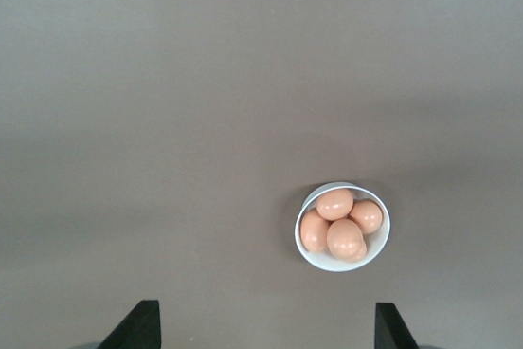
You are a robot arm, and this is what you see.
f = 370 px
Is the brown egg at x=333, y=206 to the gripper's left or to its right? Right, no doubt.
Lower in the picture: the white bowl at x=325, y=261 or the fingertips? The fingertips are lower in the picture.
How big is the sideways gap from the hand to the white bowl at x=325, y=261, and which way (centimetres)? It comes to 5.2 centimetres right.
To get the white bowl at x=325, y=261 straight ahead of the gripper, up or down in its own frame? The gripper should go down.
